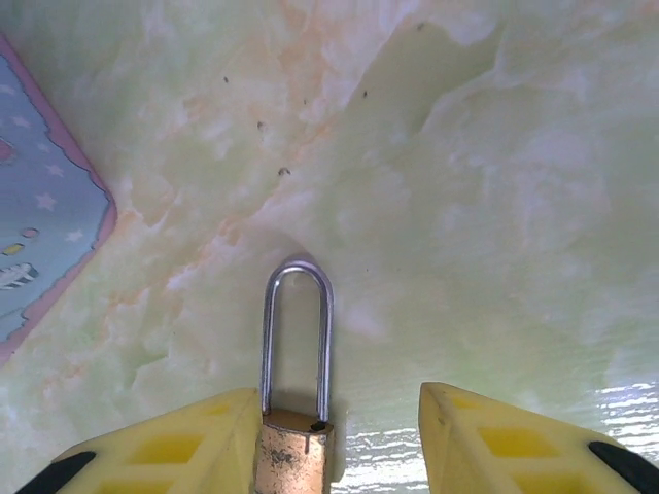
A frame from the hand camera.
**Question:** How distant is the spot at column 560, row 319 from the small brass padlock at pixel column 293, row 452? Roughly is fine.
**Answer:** approx. 4 in

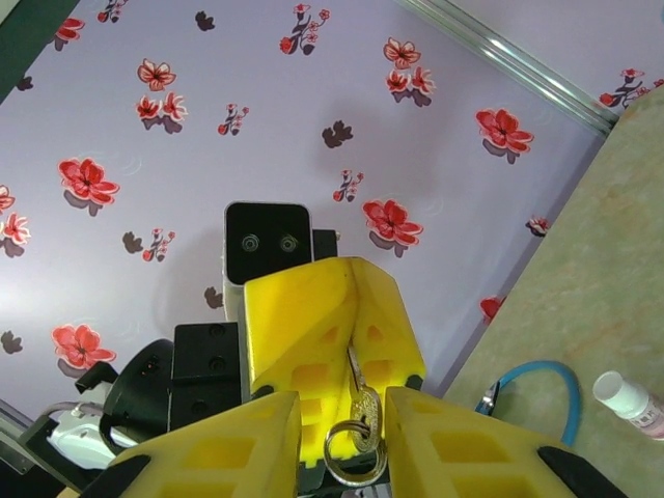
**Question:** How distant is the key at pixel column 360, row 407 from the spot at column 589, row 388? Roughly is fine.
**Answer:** approx. 15 in

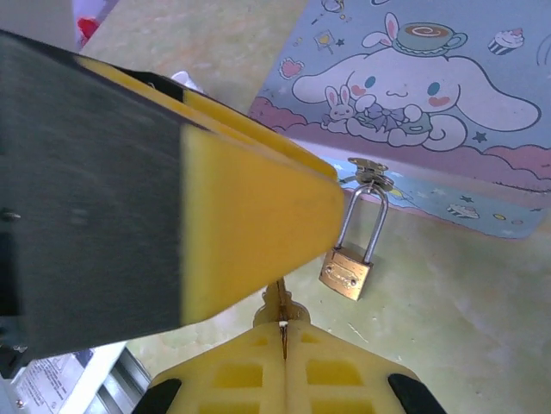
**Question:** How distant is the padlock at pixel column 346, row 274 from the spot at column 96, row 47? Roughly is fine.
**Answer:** approx. 21 in

